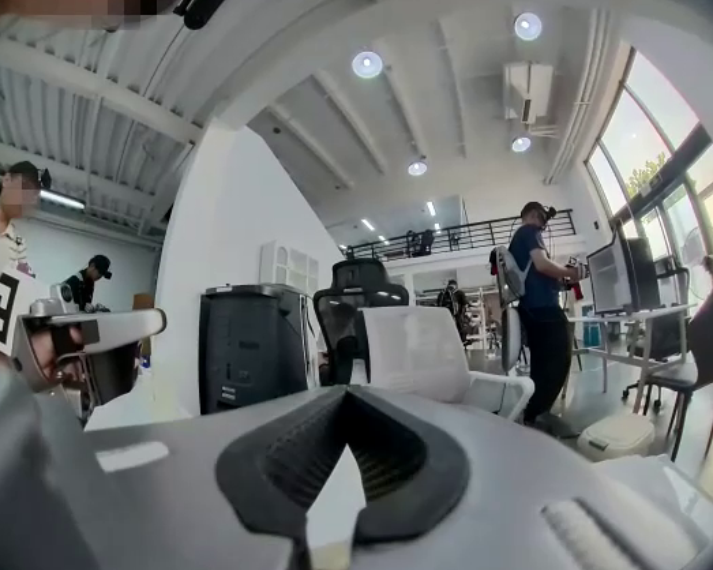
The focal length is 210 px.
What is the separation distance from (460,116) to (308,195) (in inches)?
215.35

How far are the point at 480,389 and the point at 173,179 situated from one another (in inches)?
127.79

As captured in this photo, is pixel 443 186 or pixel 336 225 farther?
pixel 336 225

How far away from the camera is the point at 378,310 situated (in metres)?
0.930

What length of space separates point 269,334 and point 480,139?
280.43 inches

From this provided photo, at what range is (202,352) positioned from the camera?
1.084 meters

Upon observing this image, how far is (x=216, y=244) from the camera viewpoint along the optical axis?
6.493 feet

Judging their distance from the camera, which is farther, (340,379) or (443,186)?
(443,186)

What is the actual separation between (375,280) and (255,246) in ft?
6.928

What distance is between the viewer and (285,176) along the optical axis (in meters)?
3.166

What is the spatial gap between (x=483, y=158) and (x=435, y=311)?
274.77 inches

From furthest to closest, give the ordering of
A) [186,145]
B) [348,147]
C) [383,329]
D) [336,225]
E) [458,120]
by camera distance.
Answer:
[336,225]
[348,147]
[458,120]
[186,145]
[383,329]

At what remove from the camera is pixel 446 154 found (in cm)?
565.2

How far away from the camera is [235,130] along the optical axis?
130.9 cm

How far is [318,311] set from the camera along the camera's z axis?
3.769 ft

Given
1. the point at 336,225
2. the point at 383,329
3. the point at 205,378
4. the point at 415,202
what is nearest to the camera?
the point at 383,329

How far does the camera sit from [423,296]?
6.451m

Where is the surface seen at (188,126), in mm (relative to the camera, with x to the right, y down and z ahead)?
(-1560, -1507, 1281)

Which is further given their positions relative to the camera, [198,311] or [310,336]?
[310,336]

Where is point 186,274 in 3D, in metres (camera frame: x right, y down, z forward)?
(-1.031, -0.061, 1.019)

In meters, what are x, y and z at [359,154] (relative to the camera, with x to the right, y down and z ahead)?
(0.124, -4.175, 5.936)

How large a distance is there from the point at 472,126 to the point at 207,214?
21.482ft

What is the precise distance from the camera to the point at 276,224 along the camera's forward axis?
290.7 cm
